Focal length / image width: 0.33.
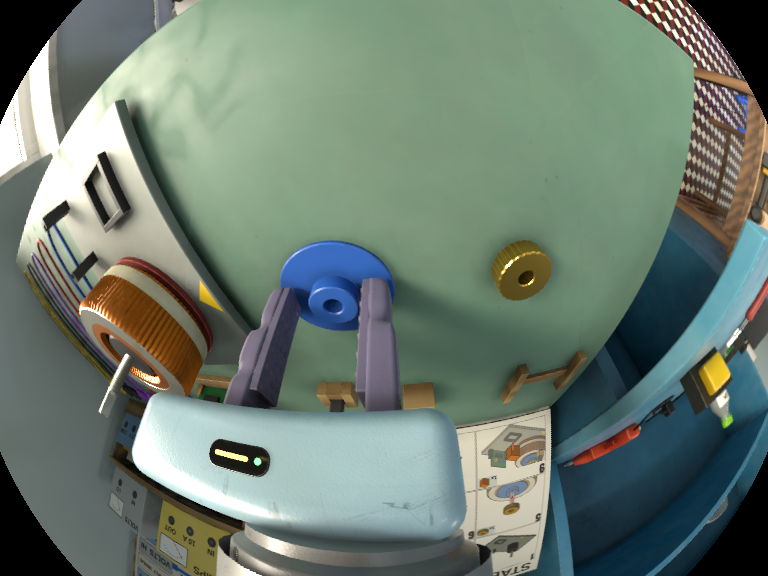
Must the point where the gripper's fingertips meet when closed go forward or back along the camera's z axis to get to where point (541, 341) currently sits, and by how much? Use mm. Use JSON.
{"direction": "forward", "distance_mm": 41}

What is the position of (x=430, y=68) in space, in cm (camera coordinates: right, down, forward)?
(1.6, -7.4, 6.1)

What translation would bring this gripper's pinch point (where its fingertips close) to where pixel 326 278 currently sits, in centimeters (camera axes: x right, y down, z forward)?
(-1.7, -0.6, -0.6)

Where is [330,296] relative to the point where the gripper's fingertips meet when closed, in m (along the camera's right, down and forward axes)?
(-0.015, 0.002, -0.007)

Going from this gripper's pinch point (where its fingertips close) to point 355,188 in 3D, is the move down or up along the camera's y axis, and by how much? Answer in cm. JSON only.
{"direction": "up", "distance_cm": 4.0}

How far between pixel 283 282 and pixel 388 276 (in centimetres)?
5.2

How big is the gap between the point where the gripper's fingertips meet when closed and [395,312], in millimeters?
26

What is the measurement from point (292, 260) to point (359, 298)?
0.036m

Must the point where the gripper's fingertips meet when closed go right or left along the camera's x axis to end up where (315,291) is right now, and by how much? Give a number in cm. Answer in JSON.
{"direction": "left", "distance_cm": 2.1}

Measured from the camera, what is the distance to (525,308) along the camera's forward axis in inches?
5.33

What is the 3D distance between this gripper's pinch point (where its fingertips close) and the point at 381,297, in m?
0.018

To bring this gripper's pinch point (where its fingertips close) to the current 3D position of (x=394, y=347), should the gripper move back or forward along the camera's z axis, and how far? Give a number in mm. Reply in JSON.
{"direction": "back", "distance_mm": 36}

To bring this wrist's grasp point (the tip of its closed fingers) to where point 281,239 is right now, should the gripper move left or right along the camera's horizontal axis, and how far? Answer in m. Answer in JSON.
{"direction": "left", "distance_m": 0.036}

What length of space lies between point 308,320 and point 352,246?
2.15 inches

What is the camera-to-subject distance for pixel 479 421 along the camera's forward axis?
0.881 feet

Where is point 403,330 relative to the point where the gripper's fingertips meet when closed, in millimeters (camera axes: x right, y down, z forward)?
(21, 23, 27)

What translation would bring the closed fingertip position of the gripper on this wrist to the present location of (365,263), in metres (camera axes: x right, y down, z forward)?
(0.001, -0.013, -0.008)

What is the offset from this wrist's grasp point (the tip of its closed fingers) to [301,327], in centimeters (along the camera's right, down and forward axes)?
(-4.0, 2.2, 2.5)

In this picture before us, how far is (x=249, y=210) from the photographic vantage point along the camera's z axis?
0.310 feet

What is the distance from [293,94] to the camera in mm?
66
